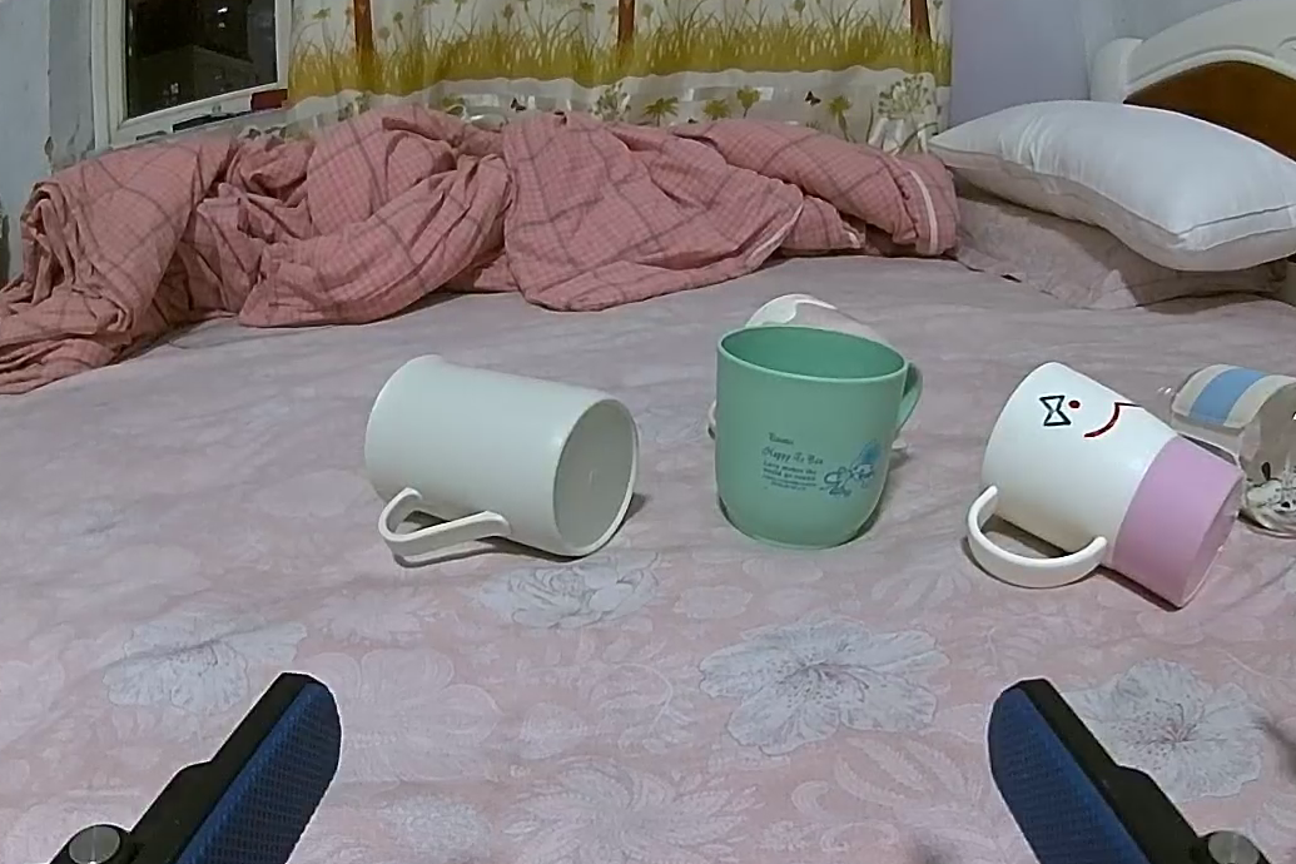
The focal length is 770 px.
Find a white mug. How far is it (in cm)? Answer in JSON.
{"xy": [501, 457], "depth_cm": 32.5}
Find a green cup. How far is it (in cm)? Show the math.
Pixel: (808, 436)
Opposite edges: (717, 433), (892, 439)
Size in the image = √((892 − 717)² + (439 − 433)²) = 175 px
Physical size ≈ 8.1 cm
Depth = focal length × physical size ÷ size in the image = 770 × 8.1 ÷ 175 = 35.6 cm
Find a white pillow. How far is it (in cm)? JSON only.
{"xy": [1140, 204], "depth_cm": 76.3}
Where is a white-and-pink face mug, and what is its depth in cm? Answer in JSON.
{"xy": [1108, 488], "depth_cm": 27.6}
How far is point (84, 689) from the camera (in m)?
0.225
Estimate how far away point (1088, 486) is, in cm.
28.2
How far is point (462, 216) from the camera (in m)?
0.979
